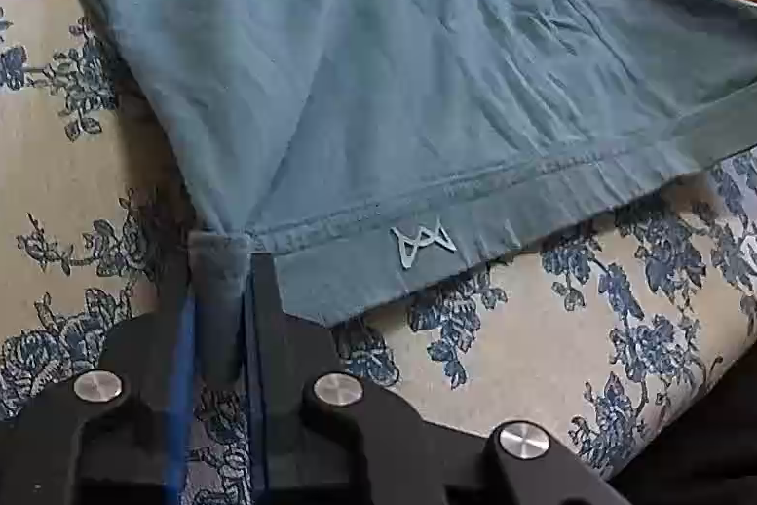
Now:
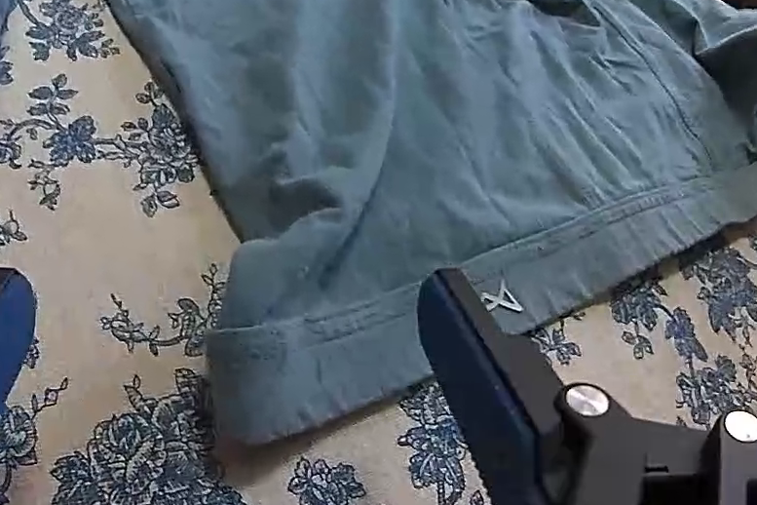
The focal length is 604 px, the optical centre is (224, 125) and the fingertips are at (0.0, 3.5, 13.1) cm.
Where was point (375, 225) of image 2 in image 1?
[306, 156]
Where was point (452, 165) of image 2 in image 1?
[387, 106]
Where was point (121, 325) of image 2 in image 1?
[35, 244]
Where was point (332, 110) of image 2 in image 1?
[268, 50]
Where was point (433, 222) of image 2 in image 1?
[366, 157]
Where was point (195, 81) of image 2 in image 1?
[129, 17]
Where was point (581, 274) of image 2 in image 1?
[512, 221]
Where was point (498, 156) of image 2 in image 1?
[433, 101]
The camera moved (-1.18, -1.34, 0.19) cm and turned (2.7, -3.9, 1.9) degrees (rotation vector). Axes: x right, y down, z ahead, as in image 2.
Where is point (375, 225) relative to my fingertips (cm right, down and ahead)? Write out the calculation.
Same point in image 1: (306, 156)
Lens distortion: too large to triangulate
Estimated depth ~ 17.9 cm
Right of the camera ~ 4.6 cm
Down from the camera ~ 3.1 cm
From the fingertips = (right, down, depth) - fingertips = (4.6, 3.1, 17.9) - (0.0, 3.5, 13.1) = (4.6, -0.4, 4.8) cm
Is that point where the fingertips would close? no
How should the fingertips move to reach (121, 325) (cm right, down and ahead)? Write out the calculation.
Same point in image 1: (35, 244)
Lens distortion: too large to triangulate
Estimated depth ~ 16.1 cm
Right of the camera ~ -2.9 cm
Down from the camera ~ 5.6 cm
From the fingertips = (right, down, depth) - fingertips = (-2.9, 5.6, 16.1) - (0.0, 3.5, 13.1) = (-2.9, 2.1, 3.0) cm
Is that point where the fingertips would close? no
